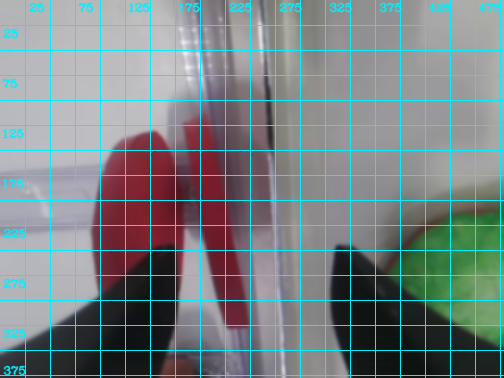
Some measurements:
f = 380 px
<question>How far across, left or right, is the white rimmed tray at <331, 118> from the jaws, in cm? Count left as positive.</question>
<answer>-4</answer>
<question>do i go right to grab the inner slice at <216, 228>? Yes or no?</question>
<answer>no</answer>
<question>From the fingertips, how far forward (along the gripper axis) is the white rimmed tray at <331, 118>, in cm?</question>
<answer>7</answer>
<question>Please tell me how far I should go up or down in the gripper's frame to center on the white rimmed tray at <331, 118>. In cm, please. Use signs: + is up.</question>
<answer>3</answer>
